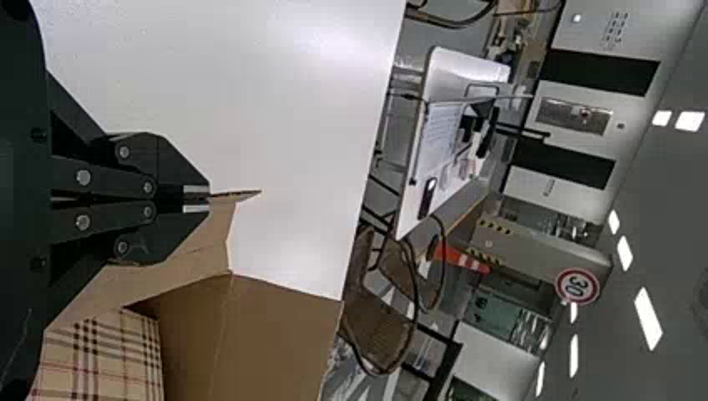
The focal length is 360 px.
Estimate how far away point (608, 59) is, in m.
8.201
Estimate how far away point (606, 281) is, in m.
6.699
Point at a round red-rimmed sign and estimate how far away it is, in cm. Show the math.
Position in the image: (576, 281)
Opposite edges: (577, 269), (577, 303)
Apparent size = 303 - 269 = 34 px
Real size ~ 42.0 cm
Depth = focal length * real size / apparent size = 360 * 42.0 / 34 = 444.7 cm
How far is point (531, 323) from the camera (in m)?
9.219
